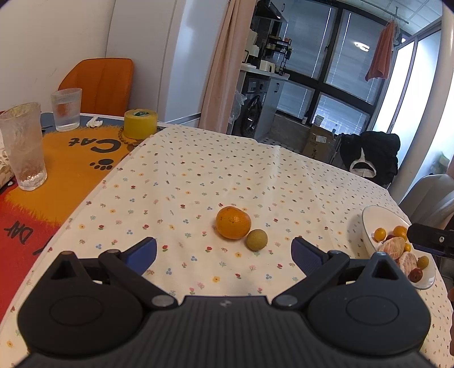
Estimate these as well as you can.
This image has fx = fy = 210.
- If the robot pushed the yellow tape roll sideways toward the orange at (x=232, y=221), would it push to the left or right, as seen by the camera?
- Right.
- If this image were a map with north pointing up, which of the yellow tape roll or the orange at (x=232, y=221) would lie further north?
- The yellow tape roll.
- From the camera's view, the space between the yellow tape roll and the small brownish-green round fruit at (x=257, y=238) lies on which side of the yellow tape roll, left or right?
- Right.
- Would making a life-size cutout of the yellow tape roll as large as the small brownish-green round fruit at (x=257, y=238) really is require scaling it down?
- Yes.
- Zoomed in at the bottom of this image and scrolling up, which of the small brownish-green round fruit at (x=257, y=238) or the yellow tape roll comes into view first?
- The small brownish-green round fruit.
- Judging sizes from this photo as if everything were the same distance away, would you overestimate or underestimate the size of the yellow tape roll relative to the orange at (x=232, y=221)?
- Underestimate.
